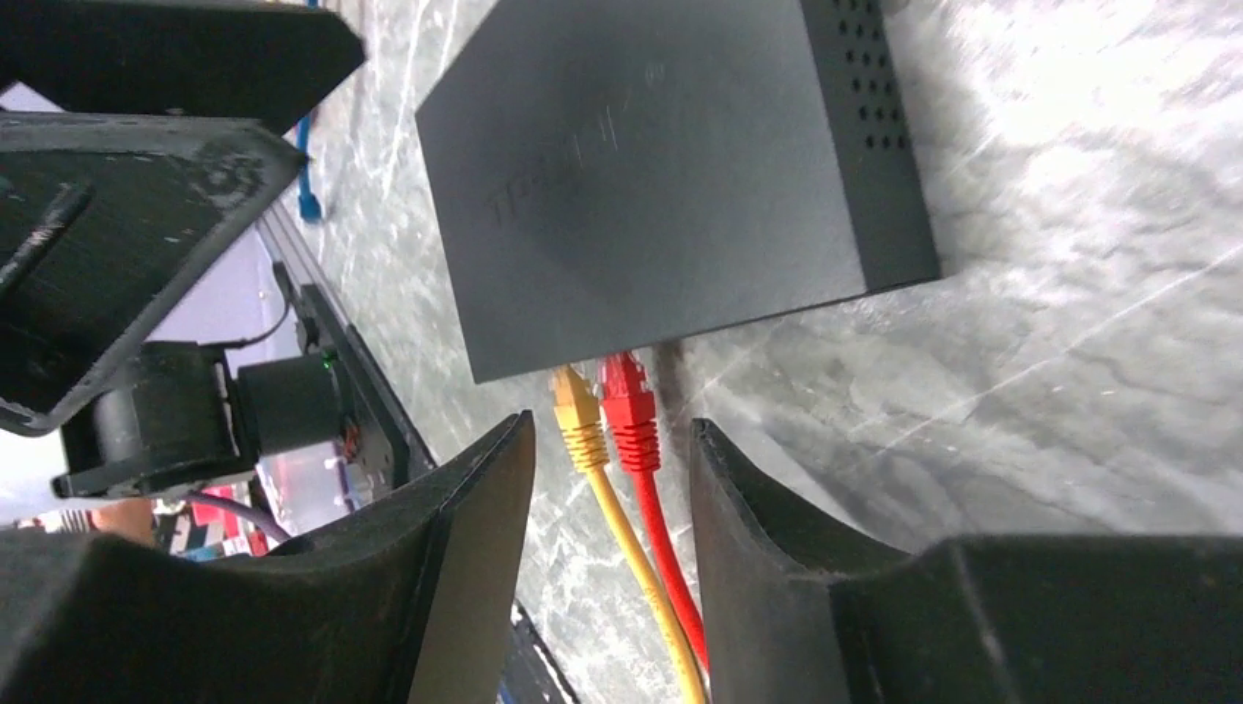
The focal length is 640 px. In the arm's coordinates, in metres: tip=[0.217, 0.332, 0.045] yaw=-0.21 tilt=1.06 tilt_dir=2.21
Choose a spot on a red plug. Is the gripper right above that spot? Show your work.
Red plug: at (628, 402)
Spot straight below the gripper: (712, 400)
Error right in the image ≈ -0.016 m
Error up in the image ≈ -0.001 m
Image right, in the arm's axes = (cos(yaw), sin(yaw)) = (cos(-0.21), sin(-0.21)) = (0.978, -0.208)
Image up, in the arm's axes = (-sin(yaw), cos(yaw)) = (0.208, 0.978)
Move = error right × image right + error up × image up = -0.016 × (0.978, -0.208) + (-0.001) × (0.208, 0.978) = (-0.016, 0.002) m
Target = tip + move = (0.217, 0.332) + (-0.016, 0.002) = (0.201, 0.334) m
Length of the move = √((-0.016)² + 0.002²) = 0.016 m
Lined up (within 0.02 m)? 0.016 < 0.02, so yes
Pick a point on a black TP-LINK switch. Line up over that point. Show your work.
Black TP-LINK switch: at (670, 165)
Spot straight below the gripper: (712, 400)
Error right in the image ≈ 0.012 m, ignoring height (the point only appears left of the landing spot because of the viewpoint)
Error up in the image ≈ 0.059 m
Image right, in the arm's axes = (cos(yaw), sin(yaw)) = (cos(-0.21), sin(-0.21)) = (0.978, -0.208)
Image up, in the arm's axes = (-sin(yaw), cos(yaw)) = (0.208, 0.978)
Move = error right × image right + error up × image up = 0.012 × (0.978, -0.208) + 0.059 × (0.208, 0.978) = (0.024, 0.055) m
Target = tip + move = (0.217, 0.332) + (0.024, 0.055) = (0.241, 0.387) m
Length of the move = √(0.024² + 0.055²) = 0.060 m
Lined up before moving (within 0.02 m)? 0.060 ≥ 0.02, so no
